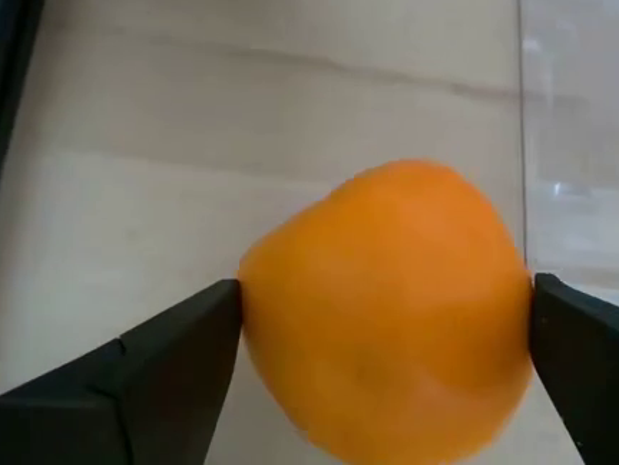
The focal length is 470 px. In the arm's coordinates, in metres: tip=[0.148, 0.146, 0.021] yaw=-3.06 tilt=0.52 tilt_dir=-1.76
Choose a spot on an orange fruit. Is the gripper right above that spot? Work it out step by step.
Orange fruit: at (390, 306)
Going straight down, the gripper lands at: (377, 292)
Gap right in the image ≈ -0.002 m
Gap up in the image ≈ -0.002 m
Image right, in the arm's axes = (cos(yaw), sin(yaw)) = (cos(-3.06), sin(-3.06)) = (-0.997, -0.082)
Image up, in the arm's axes = (-sin(yaw), cos(yaw)) = (0.082, -0.997)
Move = gap right × image right + gap up × image up = -0.002 × (-0.997, -0.082) + (-0.002) × (0.082, -0.997) = (0.002, 0.002) m
New position = tip + move = (0.148, 0.146) + (0.002, 0.002) = (0.150, 0.148) m
Length of the move = √(0.002² + 0.002²) = 0.003 m
Lined up (within 0.02 m)? 0.003 < 0.02, so yes
